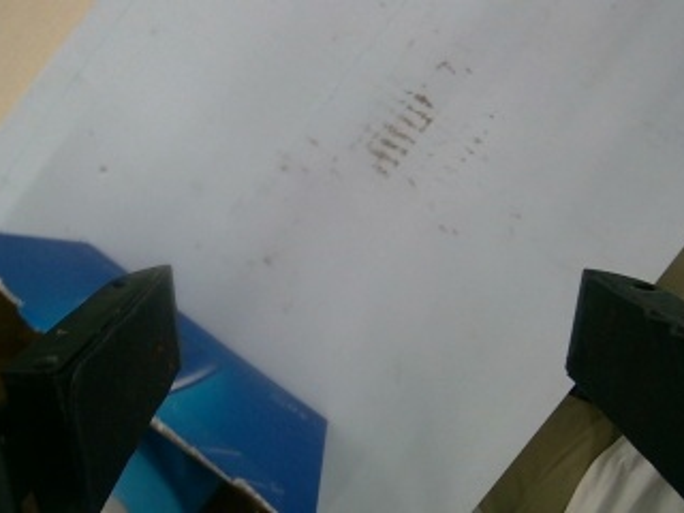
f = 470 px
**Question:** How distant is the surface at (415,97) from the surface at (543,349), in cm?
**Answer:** About 22.9cm.

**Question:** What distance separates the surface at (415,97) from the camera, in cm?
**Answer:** About 37.9cm.

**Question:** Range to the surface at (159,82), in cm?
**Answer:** About 37.7cm.

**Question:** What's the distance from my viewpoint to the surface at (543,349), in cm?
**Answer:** About 38.0cm.

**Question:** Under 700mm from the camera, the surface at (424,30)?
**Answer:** Yes.

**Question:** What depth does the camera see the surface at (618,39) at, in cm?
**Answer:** About 38.1cm.

